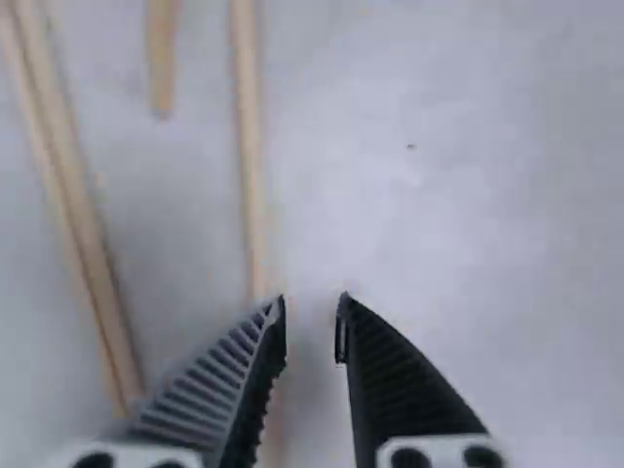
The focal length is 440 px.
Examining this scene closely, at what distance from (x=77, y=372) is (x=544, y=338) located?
147 mm

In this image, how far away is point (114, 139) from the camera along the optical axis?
12.0 cm

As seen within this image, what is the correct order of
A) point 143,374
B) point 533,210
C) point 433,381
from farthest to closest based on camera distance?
point 143,374 → point 533,210 → point 433,381

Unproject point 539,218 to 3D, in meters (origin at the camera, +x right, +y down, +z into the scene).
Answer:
(0.061, -0.004, 0.118)

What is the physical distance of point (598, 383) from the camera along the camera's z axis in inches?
5.26

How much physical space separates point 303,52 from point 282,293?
0.07 m

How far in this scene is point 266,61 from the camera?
0.363ft

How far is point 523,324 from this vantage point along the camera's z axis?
0.13m

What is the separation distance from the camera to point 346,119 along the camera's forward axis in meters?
0.11

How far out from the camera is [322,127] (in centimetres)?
11.5

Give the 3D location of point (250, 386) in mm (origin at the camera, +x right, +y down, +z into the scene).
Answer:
(-13, 32, 95)

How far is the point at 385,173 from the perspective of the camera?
117 millimetres

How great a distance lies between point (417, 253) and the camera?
0.12 meters

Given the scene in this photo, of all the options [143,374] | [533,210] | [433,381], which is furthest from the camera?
[143,374]

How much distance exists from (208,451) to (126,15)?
0.10 meters

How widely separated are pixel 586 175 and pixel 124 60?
4.80 inches

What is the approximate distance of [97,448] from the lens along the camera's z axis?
0.07m

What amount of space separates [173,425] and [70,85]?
0.295 ft

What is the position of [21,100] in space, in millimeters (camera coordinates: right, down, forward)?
(-77, -36, 117)

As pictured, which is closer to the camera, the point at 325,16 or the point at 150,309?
the point at 325,16

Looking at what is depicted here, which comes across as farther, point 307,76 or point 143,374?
point 143,374

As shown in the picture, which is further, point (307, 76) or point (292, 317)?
point (292, 317)

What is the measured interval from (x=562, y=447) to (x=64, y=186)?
0.17 meters
